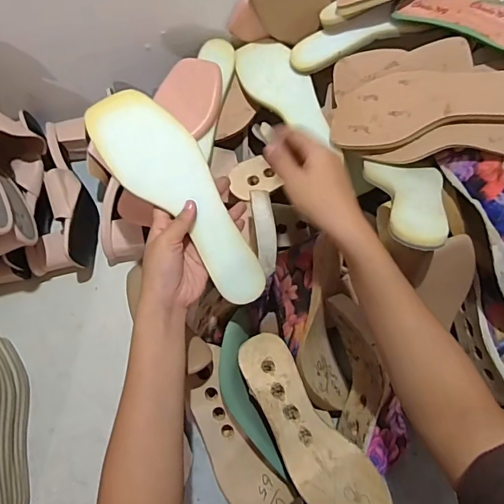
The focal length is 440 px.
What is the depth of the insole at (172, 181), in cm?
44.0
